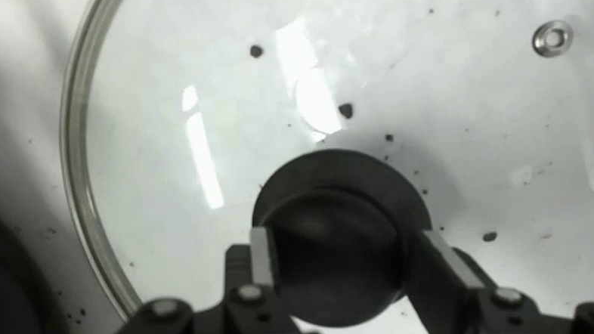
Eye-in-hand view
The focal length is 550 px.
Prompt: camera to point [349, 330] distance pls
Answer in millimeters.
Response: around 217 millimeters

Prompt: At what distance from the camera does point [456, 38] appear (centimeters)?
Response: around 19.0 centimeters

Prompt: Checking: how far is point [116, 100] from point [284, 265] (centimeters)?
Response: around 11.4 centimeters

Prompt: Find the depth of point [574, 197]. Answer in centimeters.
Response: around 19.3 centimeters

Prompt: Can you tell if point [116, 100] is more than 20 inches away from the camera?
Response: no

